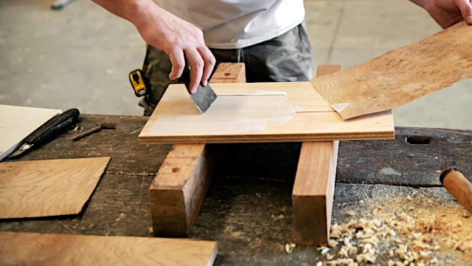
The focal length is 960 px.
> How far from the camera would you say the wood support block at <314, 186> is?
The image puts the wood support block at <314, 186> at a depth of 1.49 m.
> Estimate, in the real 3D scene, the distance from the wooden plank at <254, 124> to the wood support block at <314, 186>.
The Euclidean distance from the wooden plank at <254, 124> to the wood support block at <314, 186> measures 0.21 m.
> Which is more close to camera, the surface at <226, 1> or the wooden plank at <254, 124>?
Between the surface at <226, 1> and the wooden plank at <254, 124>, the one closer to the camera is the wooden plank at <254, 124>.
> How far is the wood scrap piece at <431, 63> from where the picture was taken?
Along the camera's viewing axis, the wood scrap piece at <431, 63> is 1.77 m out.
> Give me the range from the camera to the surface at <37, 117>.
The distance from the camera to the surface at <37, 117> is 1.91 m.
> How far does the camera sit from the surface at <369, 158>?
The distance between the lens and the surface at <369, 158> is 1.74 m.
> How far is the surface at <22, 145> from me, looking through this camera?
Relative to the camera, the surface at <22, 145> sits at a depth of 1.80 m.
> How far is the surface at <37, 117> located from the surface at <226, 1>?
Straight-line distance, the surface at <37, 117> to the surface at <226, 1>: 0.44 m.
